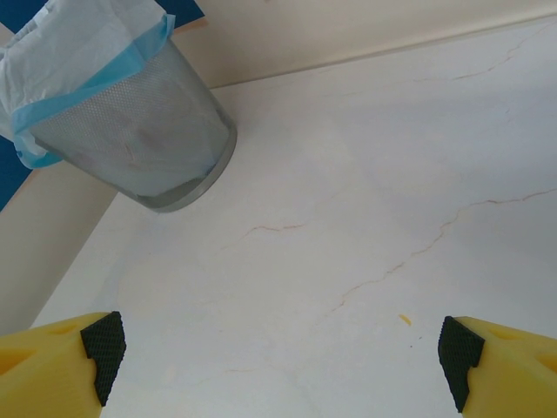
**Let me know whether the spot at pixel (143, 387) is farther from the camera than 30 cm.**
Yes.

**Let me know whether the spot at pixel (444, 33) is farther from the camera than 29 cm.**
Yes.

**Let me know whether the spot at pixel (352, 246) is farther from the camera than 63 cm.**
No.

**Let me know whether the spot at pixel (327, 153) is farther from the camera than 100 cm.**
No.

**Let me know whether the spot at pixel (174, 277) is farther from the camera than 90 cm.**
No.

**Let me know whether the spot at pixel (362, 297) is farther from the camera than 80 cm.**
No.

